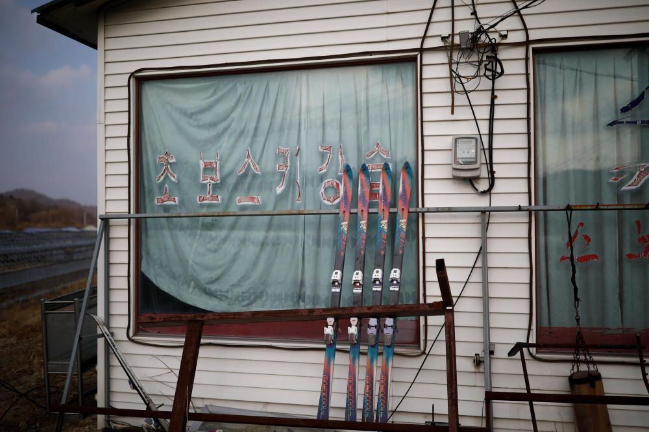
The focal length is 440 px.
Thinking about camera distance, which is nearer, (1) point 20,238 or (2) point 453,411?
(2) point 453,411

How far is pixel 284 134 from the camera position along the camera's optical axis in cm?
371

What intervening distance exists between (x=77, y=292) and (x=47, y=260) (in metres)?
10.3

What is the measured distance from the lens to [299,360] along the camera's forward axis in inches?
138

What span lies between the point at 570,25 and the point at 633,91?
2.15 ft

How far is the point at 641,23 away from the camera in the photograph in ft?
10.3

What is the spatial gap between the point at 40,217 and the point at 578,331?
88.0 ft

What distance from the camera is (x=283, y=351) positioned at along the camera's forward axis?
354 cm

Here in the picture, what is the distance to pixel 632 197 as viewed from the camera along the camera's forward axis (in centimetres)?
317

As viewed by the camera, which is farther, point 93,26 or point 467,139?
point 93,26

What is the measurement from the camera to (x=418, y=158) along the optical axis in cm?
340

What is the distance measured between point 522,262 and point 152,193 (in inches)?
121

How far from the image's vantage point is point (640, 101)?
3176 millimetres

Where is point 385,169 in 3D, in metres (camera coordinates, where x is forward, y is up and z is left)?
(3.36, 0.35, -0.46)

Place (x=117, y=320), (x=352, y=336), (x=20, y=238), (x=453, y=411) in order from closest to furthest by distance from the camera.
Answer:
(x=453, y=411), (x=352, y=336), (x=117, y=320), (x=20, y=238)

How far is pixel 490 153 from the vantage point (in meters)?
3.26

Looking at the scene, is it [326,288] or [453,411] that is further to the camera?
[326,288]

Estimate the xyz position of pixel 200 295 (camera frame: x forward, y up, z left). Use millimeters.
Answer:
(3809, -678, 1064)

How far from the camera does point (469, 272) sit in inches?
129

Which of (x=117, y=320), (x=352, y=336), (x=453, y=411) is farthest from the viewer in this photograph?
(x=117, y=320)

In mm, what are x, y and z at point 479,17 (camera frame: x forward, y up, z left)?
(3326, 1485, -1158)

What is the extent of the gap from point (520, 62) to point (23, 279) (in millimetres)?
12434

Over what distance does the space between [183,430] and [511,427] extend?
2376mm
